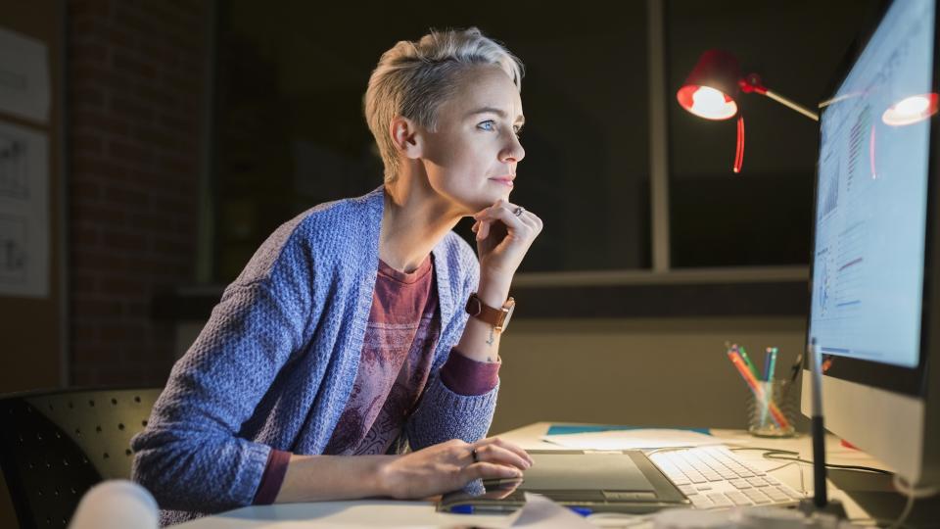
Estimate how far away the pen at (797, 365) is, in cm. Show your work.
Edge pixels: (801, 353), (791, 381)
Real size across the view ~ 6.1 cm
Apparent size = sqrt((801 - 791)**2 + (381 - 353)**2) = 30 px
Focal length ~ 820 px
Distance from the camera = focal length * real size / apparent size = 820 * 6.1 / 30 = 166.7 cm
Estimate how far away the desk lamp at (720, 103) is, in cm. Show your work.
Edge pixels: (676, 92), (818, 118)
Real size across the view ~ 23.7 cm
Apparent size = sqrt((818 - 676)**2 + (118 - 92)**2) = 144 px
Distance from the camera = focal length * real size / apparent size = 820 * 23.7 / 144 = 135.0 cm
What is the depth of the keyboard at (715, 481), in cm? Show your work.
Edge pixels: (647, 454), (802, 496)
Real size across the view ~ 18.7 cm
Apparent size = sqrt((802 - 647)**2 + (496 - 454)**2) = 161 px
Distance from the camera = focal length * real size / apparent size = 820 * 18.7 / 161 = 95.2 cm
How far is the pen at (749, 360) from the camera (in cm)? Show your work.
Edge pixels: (738, 345), (759, 379)
Real size across the view ~ 8.2 cm
Apparent size = sqrt((759 - 738)**2 + (379 - 345)**2) = 40 px
Distance from the camera = focal length * real size / apparent size = 820 * 8.2 / 40 = 168.1 cm
